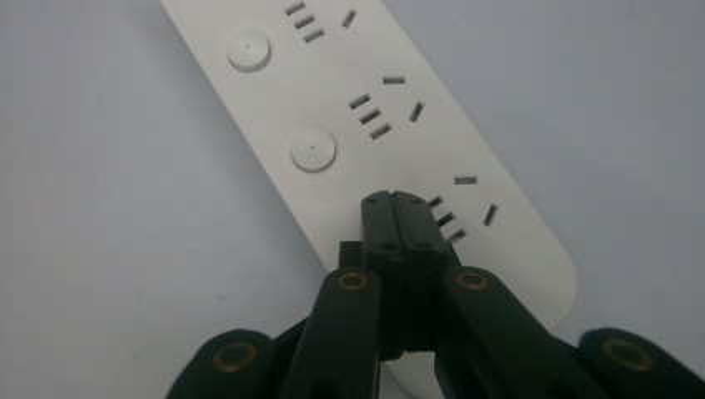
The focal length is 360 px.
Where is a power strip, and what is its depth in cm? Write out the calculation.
Position in the image: (358, 128)
Opposite edges: (292, 211), (450, 96)
Apparent span = √((450 - 292)² + (211 - 96)²) = 195 px
True span ≈ 6.6 cm
Distance from the camera = focal length × true span / apparent span = 360 × 6.6 / 195 = 12.2 cm
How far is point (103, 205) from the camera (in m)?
0.141
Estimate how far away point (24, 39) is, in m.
0.152
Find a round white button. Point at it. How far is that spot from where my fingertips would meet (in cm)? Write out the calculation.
Where the fingertips would meet: pixel (380, 220), depth ≈ 11.2 cm
Round white button: pixel (248, 45), depth ≈ 12.0 cm
Forward = object depth - fingertip depth = 12.0 - 11.2 = 0.8 cm
Right of the fingertips ≈ -4.3 cm
Down from the fingertips ≈ -5.8 cm
Distance = √(forward² + right² + down²) = √(0.8² + (-4.3)² + (-5.8)²) = 7.3 cm
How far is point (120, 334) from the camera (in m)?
0.132
